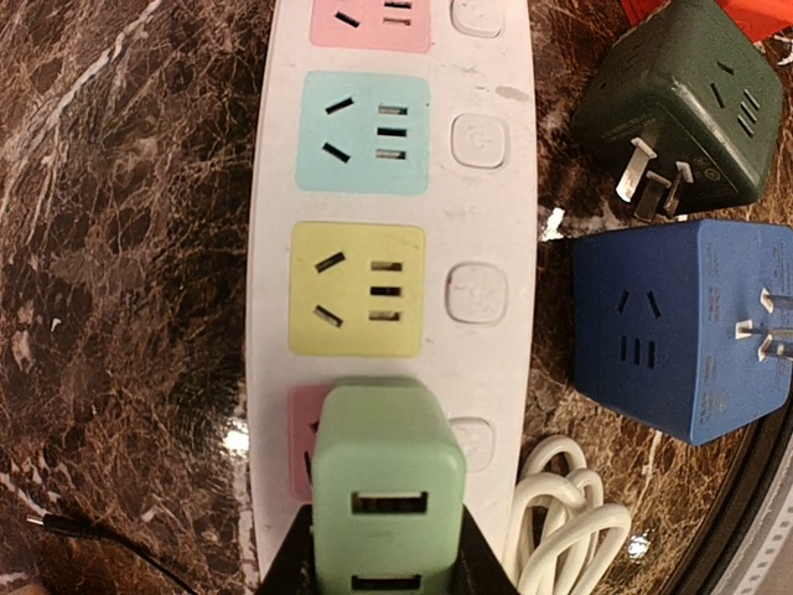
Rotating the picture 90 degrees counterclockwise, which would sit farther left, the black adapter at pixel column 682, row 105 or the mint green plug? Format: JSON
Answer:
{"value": "the black adapter"}
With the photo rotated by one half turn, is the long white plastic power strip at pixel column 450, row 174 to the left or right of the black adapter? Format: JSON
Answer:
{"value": "right"}
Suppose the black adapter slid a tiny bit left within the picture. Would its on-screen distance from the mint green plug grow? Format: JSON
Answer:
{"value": "no"}
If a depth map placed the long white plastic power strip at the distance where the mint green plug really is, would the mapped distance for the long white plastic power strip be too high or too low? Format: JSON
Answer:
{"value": "too low"}
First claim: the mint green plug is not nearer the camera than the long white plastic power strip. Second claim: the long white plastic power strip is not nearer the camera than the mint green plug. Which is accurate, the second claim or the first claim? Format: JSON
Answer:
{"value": "the second claim"}
